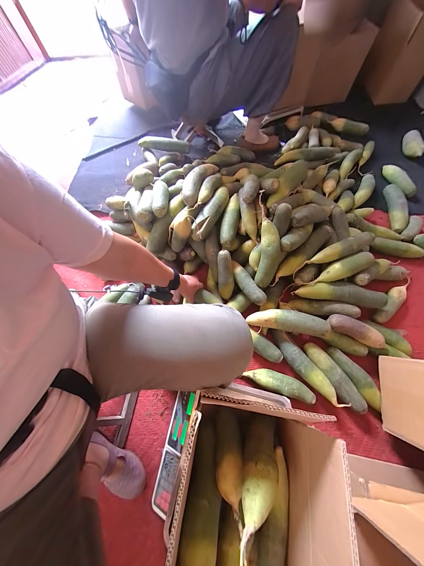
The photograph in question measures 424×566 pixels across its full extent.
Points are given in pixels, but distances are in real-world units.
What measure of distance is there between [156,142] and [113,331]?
3.416 ft

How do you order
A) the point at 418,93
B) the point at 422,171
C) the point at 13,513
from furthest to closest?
the point at 418,93 > the point at 422,171 > the point at 13,513

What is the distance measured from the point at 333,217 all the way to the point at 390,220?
39.6cm

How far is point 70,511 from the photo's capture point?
0.308m

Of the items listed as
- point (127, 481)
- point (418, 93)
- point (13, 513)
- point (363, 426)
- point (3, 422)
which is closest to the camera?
point (3, 422)

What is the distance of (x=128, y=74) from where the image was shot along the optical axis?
3.426 feet

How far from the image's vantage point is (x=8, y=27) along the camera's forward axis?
1.189 m

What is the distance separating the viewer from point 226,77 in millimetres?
712

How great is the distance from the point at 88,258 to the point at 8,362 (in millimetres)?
142

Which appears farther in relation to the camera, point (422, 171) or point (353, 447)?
point (422, 171)

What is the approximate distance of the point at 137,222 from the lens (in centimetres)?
73.7

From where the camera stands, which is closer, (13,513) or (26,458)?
(26,458)

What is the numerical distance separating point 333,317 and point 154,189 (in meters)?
0.760

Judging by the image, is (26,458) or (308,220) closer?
(26,458)

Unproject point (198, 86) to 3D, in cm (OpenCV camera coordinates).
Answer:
(-5.5, -77.7, 76.6)

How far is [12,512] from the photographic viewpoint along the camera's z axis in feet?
0.916

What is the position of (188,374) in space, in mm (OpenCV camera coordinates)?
(-35, 134, 285)

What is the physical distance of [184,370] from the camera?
282 millimetres

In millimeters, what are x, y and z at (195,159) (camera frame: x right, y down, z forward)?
(-83, -638, 1001)

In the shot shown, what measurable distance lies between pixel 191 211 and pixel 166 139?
59.7 centimetres

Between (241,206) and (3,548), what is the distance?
0.823m

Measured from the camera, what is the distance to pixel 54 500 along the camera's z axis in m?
0.307

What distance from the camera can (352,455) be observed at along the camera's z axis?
0.551 metres
